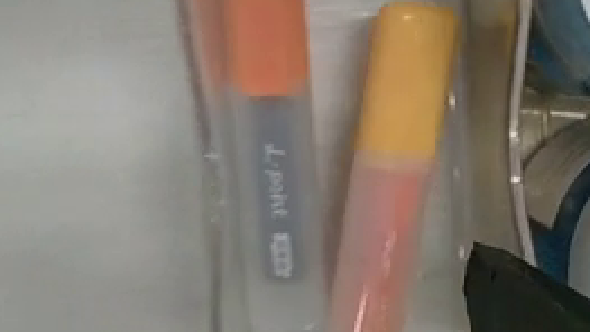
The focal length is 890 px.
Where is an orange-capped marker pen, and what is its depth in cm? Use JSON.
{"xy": [413, 37], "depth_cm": 25.0}
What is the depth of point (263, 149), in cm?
26.9
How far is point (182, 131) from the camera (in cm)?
26.8
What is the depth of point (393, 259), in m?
0.268
